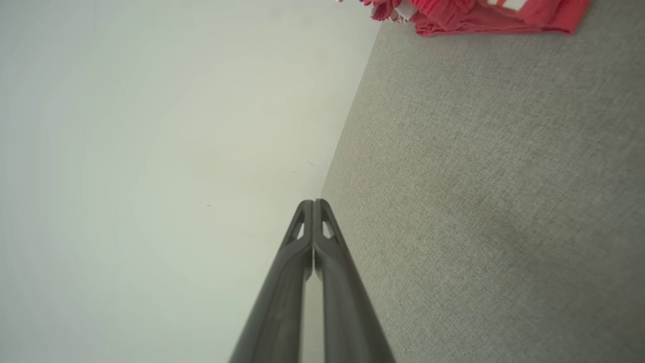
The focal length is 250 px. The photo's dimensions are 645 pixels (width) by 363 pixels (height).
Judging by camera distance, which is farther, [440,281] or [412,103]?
[412,103]

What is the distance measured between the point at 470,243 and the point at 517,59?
0.13 meters

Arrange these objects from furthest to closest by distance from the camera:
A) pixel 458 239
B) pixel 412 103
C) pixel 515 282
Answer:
pixel 412 103 > pixel 458 239 > pixel 515 282

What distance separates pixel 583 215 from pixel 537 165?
3.6 centimetres

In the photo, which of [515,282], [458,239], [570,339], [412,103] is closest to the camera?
[570,339]

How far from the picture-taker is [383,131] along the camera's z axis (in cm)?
31.9

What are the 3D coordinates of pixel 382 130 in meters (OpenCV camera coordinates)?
(0.077, -0.092, 0.323)

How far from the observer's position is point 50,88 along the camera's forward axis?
406 mm

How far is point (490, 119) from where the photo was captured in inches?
6.72

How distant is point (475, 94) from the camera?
0.614ft

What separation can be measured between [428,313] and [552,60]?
18.3 centimetres

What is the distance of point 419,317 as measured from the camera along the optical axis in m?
0.19

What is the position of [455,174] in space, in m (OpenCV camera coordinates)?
(0.101, -0.020, 0.189)

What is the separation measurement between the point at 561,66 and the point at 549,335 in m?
0.15

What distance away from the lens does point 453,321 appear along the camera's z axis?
168 millimetres

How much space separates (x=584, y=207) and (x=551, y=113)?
0.186 ft

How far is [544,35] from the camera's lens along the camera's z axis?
14.5cm

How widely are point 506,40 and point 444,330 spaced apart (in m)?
0.21

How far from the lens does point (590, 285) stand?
10.8cm

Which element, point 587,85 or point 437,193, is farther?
point 437,193

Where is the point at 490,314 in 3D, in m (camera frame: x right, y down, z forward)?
(0.100, 0.068, 0.146)

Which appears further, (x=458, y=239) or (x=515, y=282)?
(x=458, y=239)

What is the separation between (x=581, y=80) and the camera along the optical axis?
0.12 m
